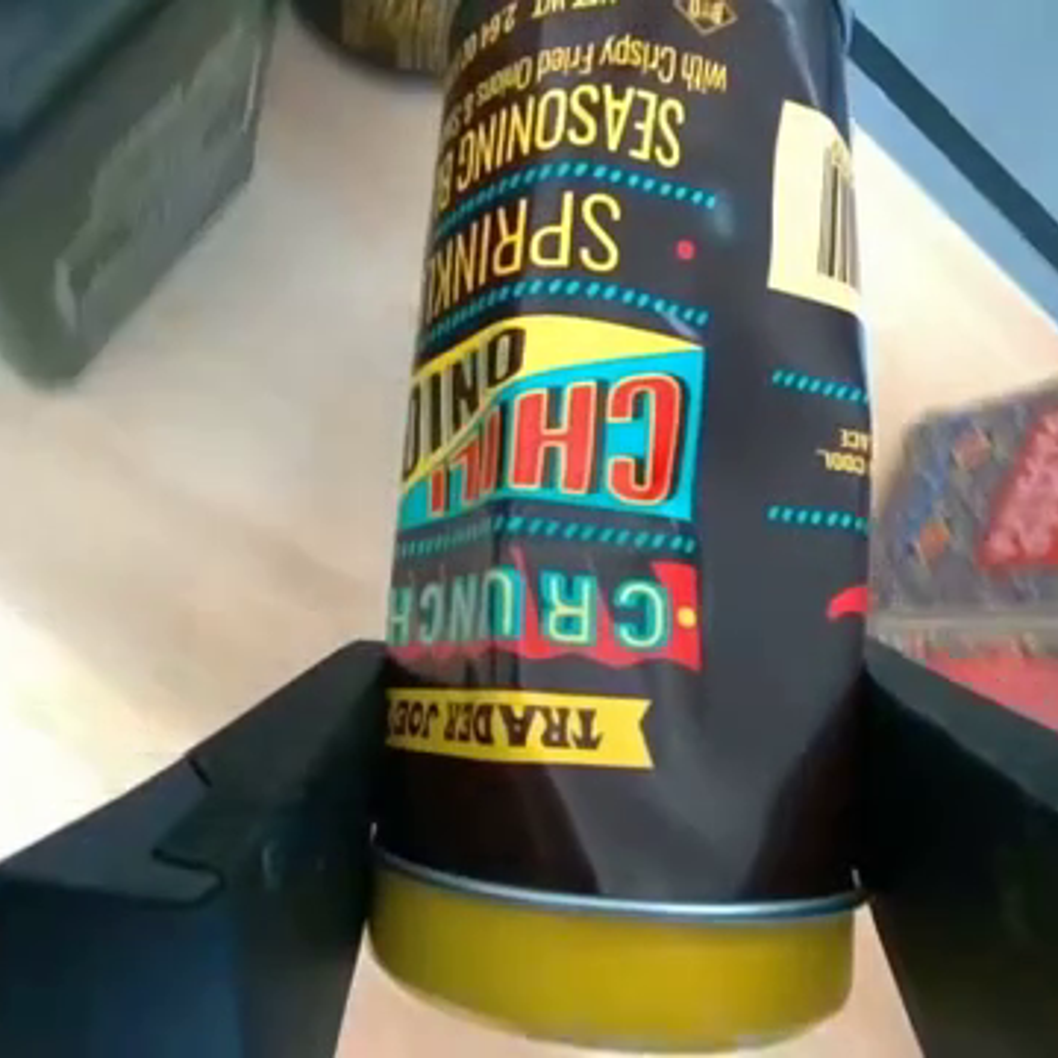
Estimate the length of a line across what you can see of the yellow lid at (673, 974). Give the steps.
Actual size ≈ 4.3 cm
Edge pixels: (374, 944), (848, 992)
Size in pixels = √((848 − 374)² + (992 − 944)²) = 476 px
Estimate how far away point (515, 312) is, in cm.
8.9
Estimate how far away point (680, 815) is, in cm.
8.1
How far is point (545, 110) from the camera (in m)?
0.092
